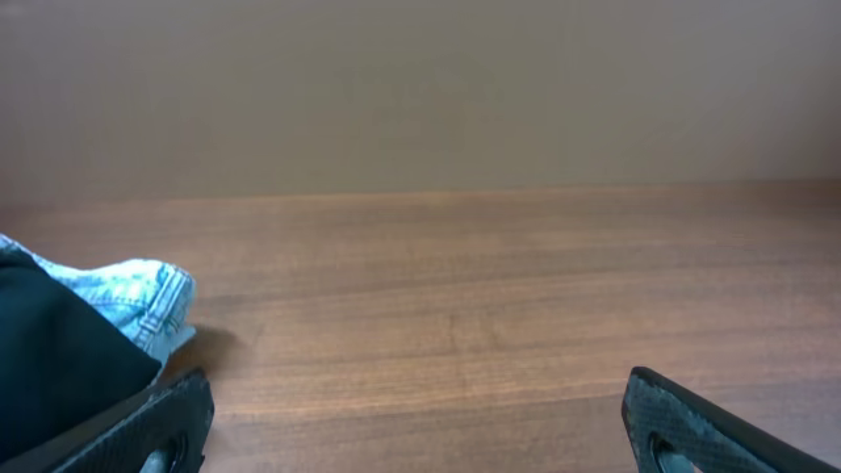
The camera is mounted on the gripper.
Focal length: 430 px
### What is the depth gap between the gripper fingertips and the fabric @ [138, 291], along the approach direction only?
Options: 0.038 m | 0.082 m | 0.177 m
0.177 m

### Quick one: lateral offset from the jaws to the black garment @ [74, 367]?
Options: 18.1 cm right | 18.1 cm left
18.1 cm left

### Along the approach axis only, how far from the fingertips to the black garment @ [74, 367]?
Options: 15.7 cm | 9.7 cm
9.7 cm

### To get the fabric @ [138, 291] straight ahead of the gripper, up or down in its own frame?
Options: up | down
down

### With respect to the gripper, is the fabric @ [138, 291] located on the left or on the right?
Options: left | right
left

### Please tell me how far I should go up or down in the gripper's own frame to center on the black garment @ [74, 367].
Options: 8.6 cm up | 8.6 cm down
8.6 cm down

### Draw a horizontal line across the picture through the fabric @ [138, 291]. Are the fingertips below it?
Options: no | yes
yes

